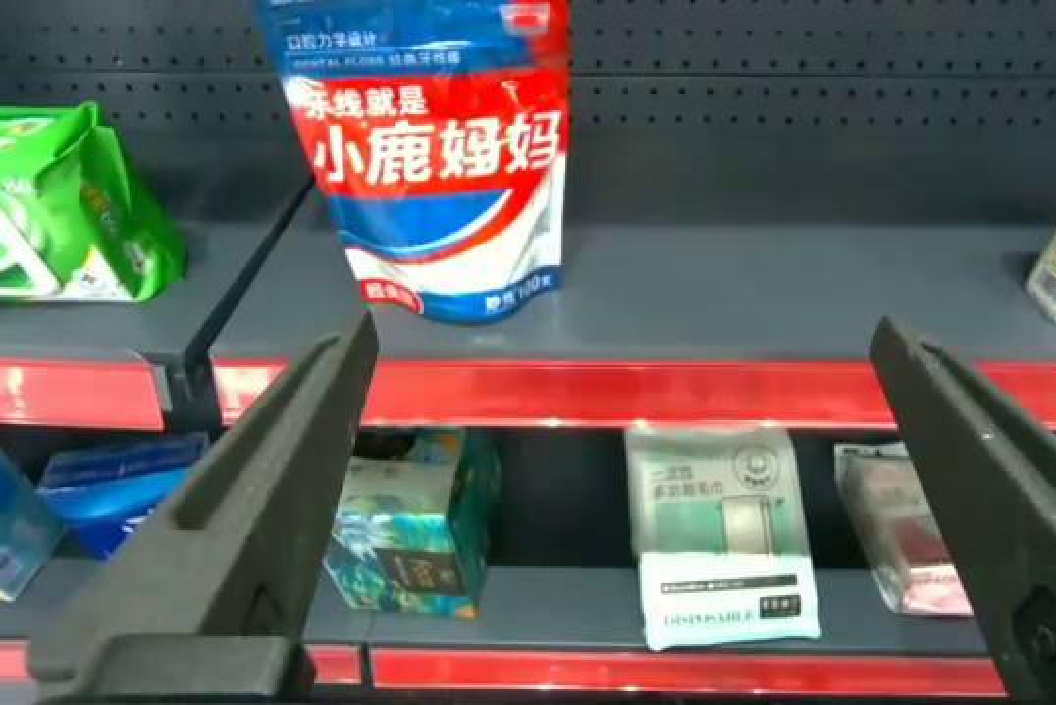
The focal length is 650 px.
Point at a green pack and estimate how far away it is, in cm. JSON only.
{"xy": [42, 197], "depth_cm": 37.2}
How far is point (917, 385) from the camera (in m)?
0.11
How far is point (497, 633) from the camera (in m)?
0.68
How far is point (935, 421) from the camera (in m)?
0.10
